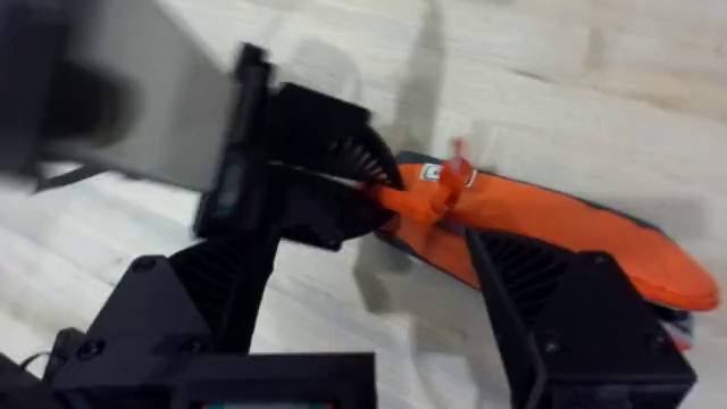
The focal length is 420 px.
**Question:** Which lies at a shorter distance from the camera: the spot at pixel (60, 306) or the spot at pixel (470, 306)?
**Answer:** the spot at pixel (470, 306)

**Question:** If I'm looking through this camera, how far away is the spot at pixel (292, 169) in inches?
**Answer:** Somewhere near 8.9 inches.

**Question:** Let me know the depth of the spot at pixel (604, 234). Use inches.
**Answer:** Roughly 10.1 inches.

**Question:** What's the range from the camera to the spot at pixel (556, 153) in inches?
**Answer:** That's 12.6 inches.

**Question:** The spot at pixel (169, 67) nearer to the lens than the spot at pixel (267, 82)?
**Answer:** yes

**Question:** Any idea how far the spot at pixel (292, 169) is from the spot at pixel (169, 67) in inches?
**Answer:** Somewhere around 3.6 inches.

